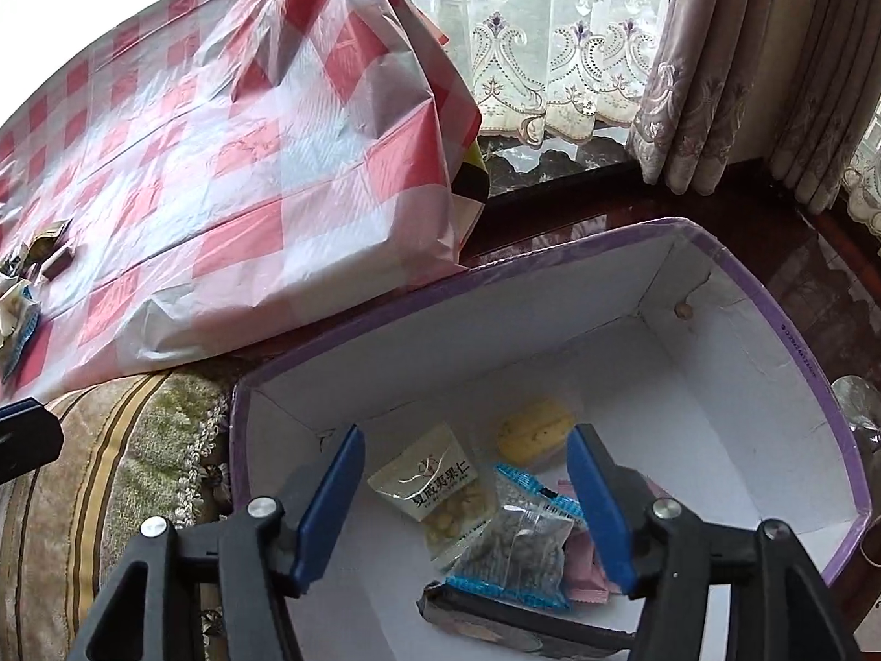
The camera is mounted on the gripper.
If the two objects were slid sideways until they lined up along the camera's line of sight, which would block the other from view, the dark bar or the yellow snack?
the dark bar
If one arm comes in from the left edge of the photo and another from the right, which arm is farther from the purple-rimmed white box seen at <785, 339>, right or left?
left
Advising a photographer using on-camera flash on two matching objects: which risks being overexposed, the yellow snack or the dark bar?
the dark bar
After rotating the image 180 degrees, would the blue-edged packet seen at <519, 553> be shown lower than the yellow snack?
no
